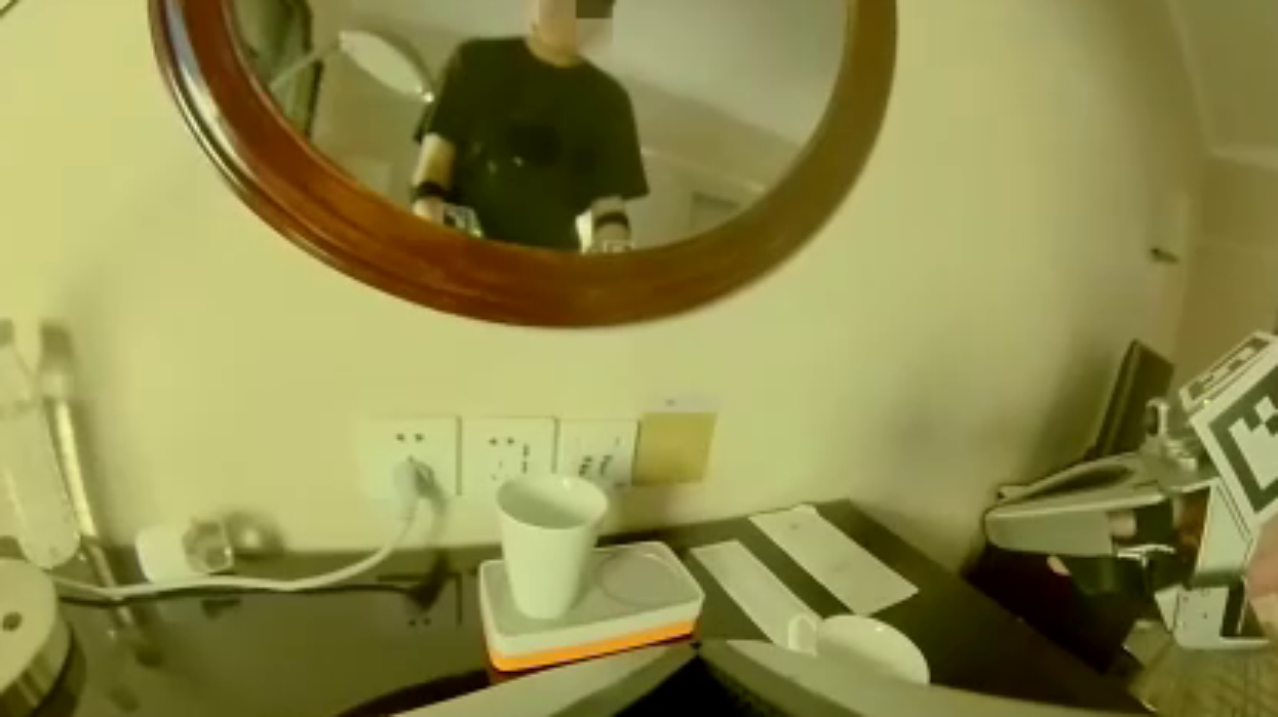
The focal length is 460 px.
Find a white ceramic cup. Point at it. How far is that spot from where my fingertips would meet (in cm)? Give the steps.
Where the fingertips would meet: at (723, 617), depth ≈ 11.0 cm
White ceramic cup: at (555, 512), depth ≈ 36.9 cm
Forward = object depth − fingertip depth = 36.9 − 11.0 = 25.9 cm
Right of the fingertips ≈ -12.0 cm
Down from the fingertips ≈ 3.6 cm
Straight-line distance = √(forward² + right² + down²) = √(25.9² + (-12.0)² + 3.6²) = 28.8 cm
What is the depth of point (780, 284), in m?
0.558
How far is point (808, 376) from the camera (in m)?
0.629
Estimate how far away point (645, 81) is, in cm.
39.5
